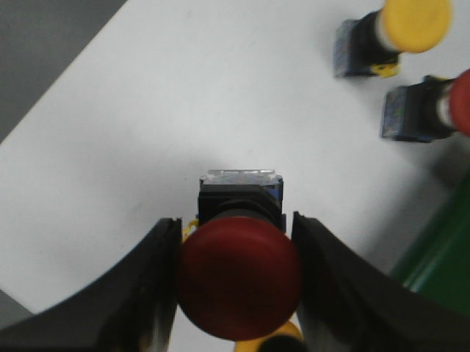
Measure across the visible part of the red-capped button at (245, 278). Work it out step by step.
Physical size ≈ 3.5 cm
Edge pixels: (176, 278), (300, 278)
Size in the image = 300 − 176 = 124 px
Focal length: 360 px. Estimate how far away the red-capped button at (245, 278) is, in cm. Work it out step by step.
Distance = focal length × physical size ÷ size in the image = 360 × 3.5 ÷ 124 = 10.2 cm
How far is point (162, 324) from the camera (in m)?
0.10
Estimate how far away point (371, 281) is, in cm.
7.9
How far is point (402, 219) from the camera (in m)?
0.27
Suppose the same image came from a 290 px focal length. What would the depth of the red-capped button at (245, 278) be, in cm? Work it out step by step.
Distance = focal length × physical size ÷ size in the image = 290 × 3.5 ÷ 124 = 8.2 cm
